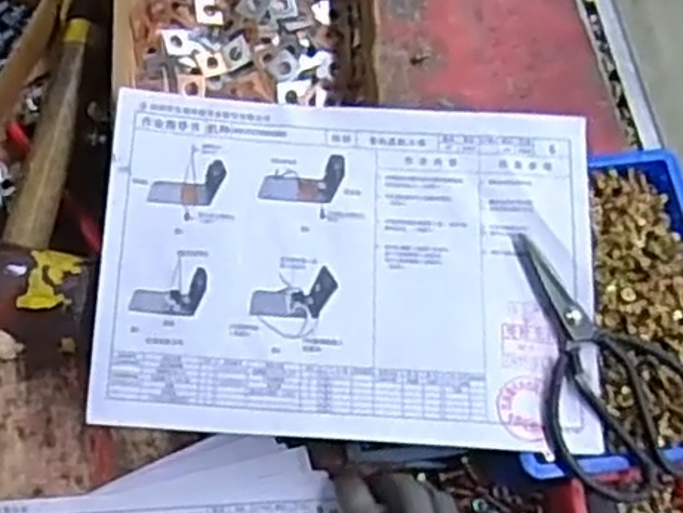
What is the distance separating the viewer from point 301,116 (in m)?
0.575

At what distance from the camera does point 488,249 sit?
0.567 m

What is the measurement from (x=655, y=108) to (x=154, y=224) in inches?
15.93

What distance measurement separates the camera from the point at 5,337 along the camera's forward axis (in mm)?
531

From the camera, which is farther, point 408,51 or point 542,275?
point 408,51

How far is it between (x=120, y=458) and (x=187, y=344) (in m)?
0.098

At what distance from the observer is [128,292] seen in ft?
1.726

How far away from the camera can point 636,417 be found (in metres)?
0.549

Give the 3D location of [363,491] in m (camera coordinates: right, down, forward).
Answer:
(0.012, 0.140, 0.545)

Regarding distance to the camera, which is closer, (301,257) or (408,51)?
(301,257)

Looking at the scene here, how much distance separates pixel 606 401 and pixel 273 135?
0.253 meters

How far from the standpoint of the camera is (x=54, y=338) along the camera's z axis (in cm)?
53.4

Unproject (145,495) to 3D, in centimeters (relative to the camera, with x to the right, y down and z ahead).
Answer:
(-12.2, 14.9, 55.0)

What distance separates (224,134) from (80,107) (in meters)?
0.112

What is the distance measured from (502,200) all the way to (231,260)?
0.564ft

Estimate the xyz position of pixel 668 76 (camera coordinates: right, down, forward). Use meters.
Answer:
(0.248, -0.138, 0.733)

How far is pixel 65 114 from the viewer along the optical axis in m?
0.589

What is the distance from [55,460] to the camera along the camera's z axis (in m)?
0.555

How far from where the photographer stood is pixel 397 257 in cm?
56.1

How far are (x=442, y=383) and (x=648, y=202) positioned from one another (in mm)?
186
